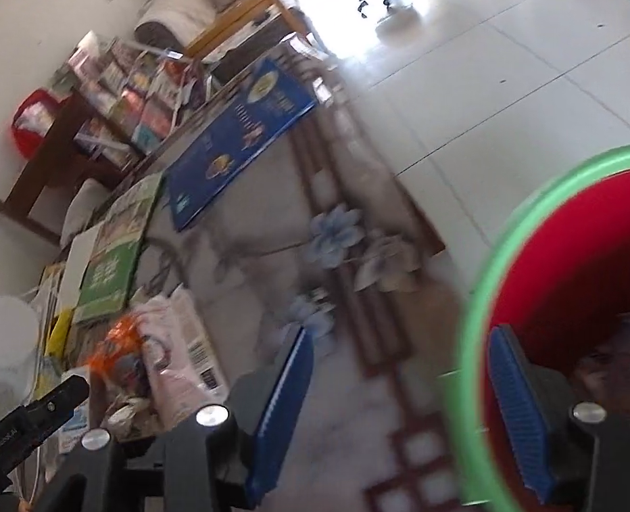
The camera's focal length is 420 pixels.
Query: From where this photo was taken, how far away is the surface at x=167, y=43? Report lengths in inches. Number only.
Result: 72.6
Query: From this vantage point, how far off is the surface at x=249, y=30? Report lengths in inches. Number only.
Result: 79.0
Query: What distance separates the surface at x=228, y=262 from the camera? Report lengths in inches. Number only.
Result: 17.7
